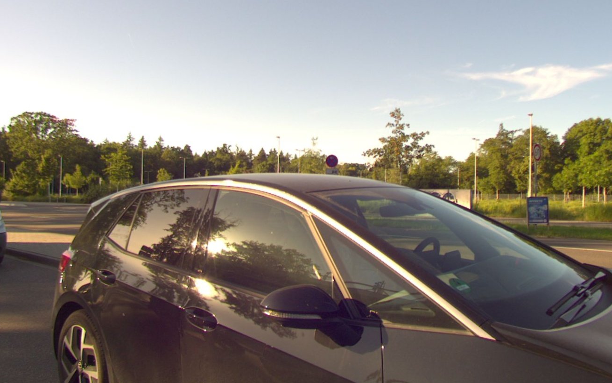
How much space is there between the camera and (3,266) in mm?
8827

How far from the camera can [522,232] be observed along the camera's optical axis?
2.67 m

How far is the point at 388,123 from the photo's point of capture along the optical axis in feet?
96.7

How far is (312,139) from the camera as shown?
55888 millimetres

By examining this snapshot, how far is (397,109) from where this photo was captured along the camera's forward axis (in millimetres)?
29001

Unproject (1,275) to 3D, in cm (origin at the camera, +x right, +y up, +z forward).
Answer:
(-522, -141, 792)

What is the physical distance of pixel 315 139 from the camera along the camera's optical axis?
55.9 meters

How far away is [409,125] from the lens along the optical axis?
29433 mm

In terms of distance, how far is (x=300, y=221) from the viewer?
3072 millimetres

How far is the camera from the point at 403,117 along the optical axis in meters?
28.6
